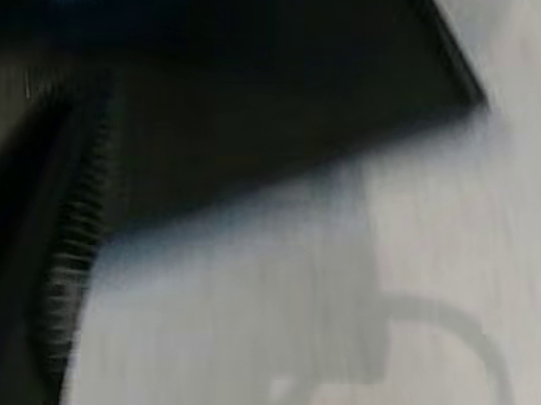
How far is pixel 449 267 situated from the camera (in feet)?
0.95

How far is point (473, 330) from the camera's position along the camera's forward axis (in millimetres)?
281

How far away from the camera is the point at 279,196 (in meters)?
0.30

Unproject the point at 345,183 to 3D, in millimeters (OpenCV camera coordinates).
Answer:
(25, -7, 299)

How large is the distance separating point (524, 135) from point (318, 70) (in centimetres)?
7.5

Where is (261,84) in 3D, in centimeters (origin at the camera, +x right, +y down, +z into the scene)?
(-0.3, -4.1, 31.1)

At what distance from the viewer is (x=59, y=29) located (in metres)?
0.30

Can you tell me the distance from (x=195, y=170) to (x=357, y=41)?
0.243 ft

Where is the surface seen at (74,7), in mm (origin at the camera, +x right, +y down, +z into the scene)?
(-64, -64, 295)

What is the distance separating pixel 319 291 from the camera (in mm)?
287

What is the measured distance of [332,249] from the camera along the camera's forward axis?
11.48 inches

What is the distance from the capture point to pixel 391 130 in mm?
303

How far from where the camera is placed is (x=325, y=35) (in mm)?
317

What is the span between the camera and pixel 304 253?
0.956 feet
